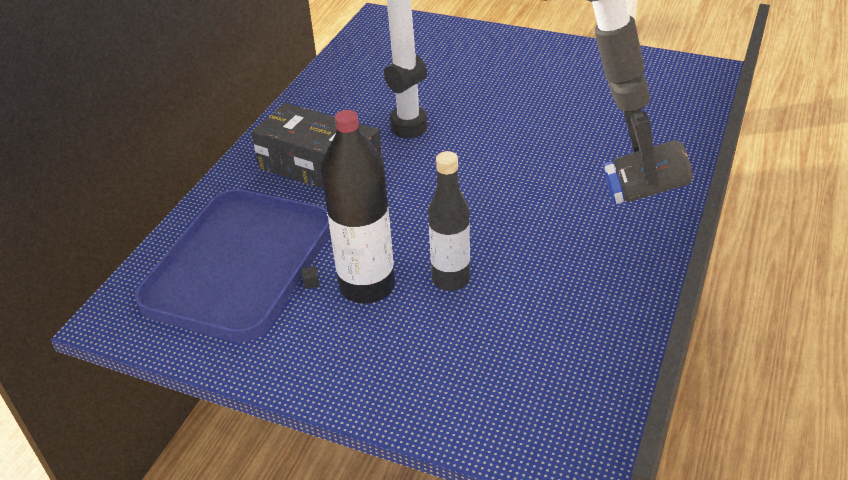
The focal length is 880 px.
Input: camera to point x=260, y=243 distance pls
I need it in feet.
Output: 4.8 ft
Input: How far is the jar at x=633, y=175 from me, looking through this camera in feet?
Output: 4.1 ft
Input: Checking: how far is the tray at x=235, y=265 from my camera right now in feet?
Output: 4.6 ft
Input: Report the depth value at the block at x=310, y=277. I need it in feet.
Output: 4.5 ft
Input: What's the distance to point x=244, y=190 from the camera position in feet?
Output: 5.0 ft
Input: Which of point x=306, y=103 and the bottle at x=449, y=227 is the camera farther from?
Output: point x=306, y=103
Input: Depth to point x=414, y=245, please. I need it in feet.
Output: 4.7 ft
